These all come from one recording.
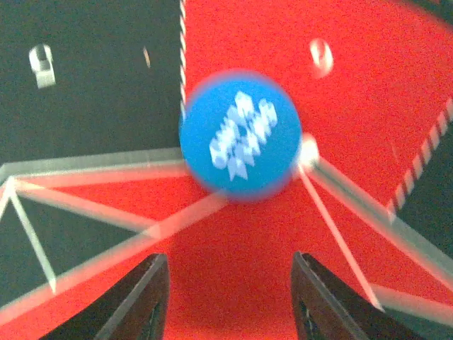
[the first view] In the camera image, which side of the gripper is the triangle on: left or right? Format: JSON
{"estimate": "left"}

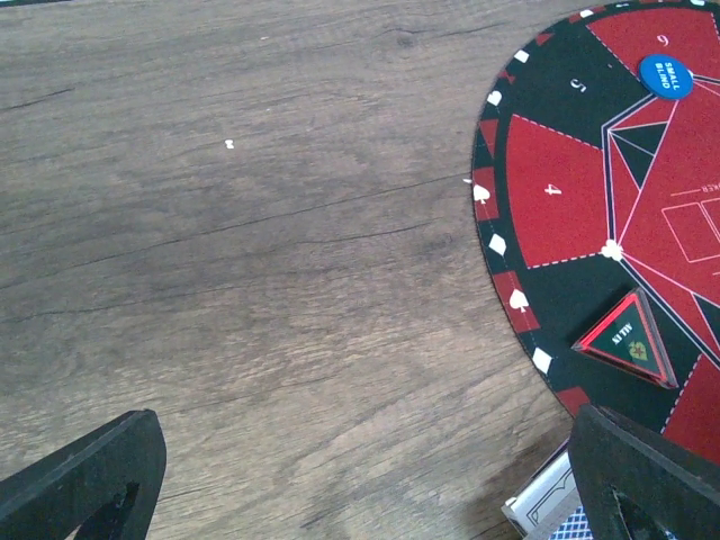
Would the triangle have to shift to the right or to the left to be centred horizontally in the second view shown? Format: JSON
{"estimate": "left"}

